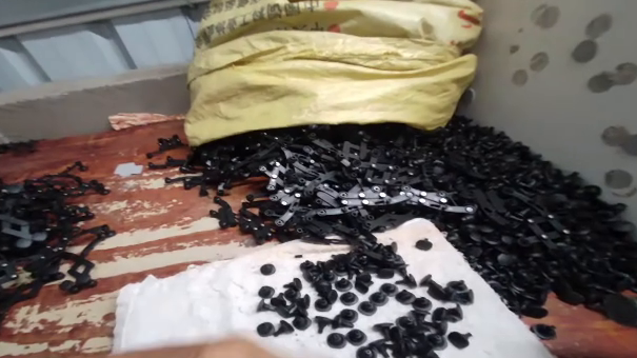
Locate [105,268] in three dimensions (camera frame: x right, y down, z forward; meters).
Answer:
(-0.263, 0.146, 0.354)

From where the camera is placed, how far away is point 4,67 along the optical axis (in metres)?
0.68

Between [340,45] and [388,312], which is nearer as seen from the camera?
[388,312]

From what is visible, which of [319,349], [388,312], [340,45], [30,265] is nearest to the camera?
[319,349]

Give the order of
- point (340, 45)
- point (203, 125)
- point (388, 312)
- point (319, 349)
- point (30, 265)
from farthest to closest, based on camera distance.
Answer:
point (203, 125), point (340, 45), point (30, 265), point (388, 312), point (319, 349)

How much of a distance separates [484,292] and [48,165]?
2.484 feet

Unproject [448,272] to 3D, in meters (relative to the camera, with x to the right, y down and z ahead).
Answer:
(0.120, 0.118, 0.322)

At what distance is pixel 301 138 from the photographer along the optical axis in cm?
44.7

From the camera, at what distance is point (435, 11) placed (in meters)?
0.46

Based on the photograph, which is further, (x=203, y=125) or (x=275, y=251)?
(x=203, y=125)

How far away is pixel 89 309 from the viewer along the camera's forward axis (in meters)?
0.30

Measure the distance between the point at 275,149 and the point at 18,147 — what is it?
2.141 feet

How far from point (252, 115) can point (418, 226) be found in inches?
11.50

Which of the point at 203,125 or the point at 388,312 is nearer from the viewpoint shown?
the point at 388,312

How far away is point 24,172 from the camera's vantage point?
1.845ft

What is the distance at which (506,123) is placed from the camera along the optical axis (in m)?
0.51

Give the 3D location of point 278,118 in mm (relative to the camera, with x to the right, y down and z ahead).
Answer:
(-57, -107, 451)

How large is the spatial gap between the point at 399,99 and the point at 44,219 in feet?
1.82

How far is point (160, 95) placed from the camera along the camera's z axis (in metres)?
0.71

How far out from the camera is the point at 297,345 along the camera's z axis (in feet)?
0.84

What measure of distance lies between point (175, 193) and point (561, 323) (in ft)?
1.61

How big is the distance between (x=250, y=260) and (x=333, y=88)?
30.1 cm

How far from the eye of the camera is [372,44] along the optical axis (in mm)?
462
